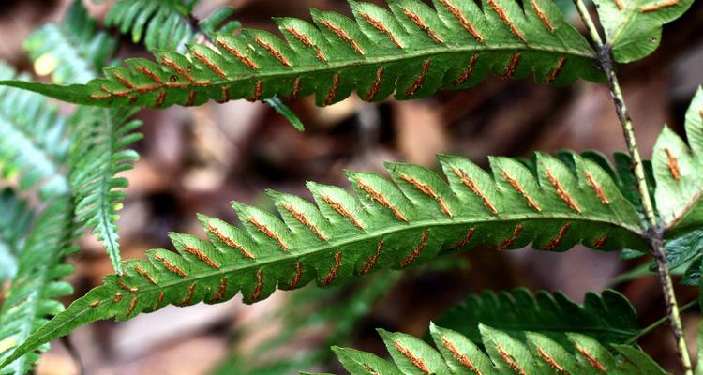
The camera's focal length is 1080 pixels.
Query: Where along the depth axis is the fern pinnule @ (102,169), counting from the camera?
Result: Estimated at 17.9 centimeters.
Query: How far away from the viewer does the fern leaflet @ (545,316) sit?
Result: Close to 17.9 centimeters.
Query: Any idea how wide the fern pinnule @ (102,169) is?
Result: The fern pinnule @ (102,169): about 1.0 centimeters.
